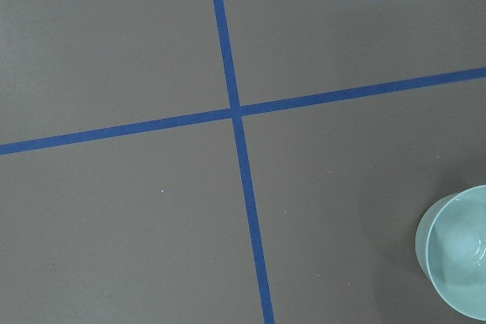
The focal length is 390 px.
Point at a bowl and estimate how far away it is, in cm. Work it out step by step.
Location: (460, 252)
Opposite edges: (450, 195), (450, 305)
Apparent size = 305 - 195 = 110 px
Real size ≈ 10.6 cm
Depth = focal length · real size / apparent size = 390 · 10.6 / 110 = 37.6 cm
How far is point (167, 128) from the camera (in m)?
0.397
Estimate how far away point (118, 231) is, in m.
0.399
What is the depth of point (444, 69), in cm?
39.0
